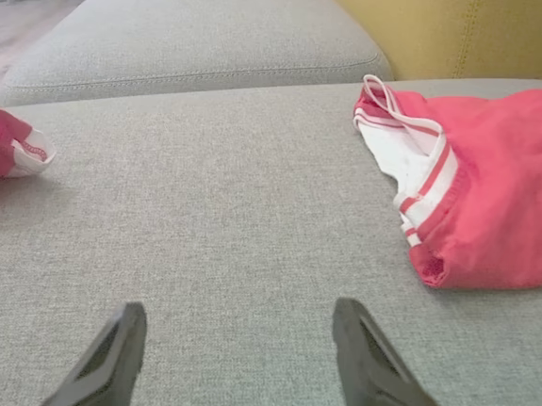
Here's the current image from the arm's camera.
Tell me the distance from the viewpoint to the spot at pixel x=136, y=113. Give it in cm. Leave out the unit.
37.2
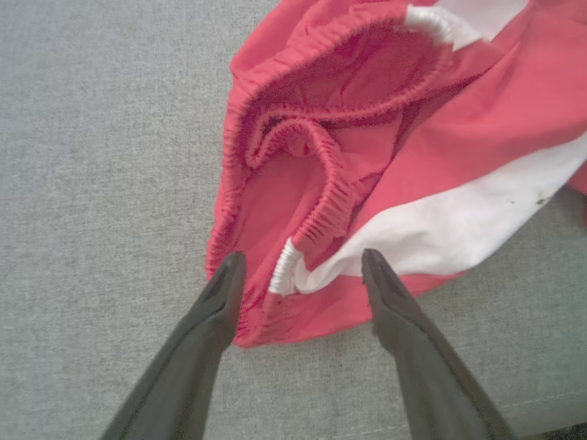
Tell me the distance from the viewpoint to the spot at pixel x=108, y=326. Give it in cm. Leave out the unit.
13.2
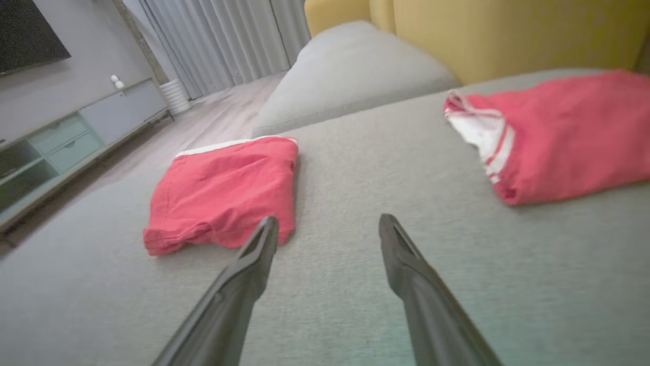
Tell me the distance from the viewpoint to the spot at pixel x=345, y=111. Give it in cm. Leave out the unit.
62.3
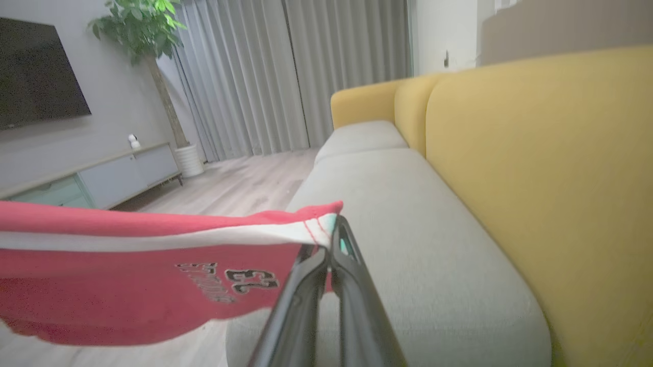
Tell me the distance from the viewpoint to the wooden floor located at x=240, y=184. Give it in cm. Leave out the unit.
251.9
